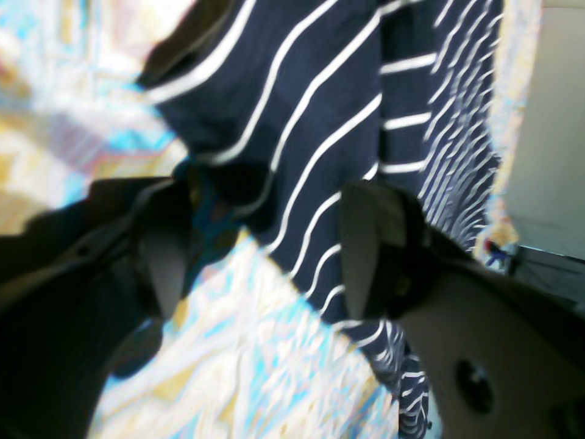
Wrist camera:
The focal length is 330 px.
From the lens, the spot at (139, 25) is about 87 mm away.
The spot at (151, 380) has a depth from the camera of 117 mm.
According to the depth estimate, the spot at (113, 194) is 92 mm from the camera.
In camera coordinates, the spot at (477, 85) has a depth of 408 mm.
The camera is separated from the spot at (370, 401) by 352 mm.
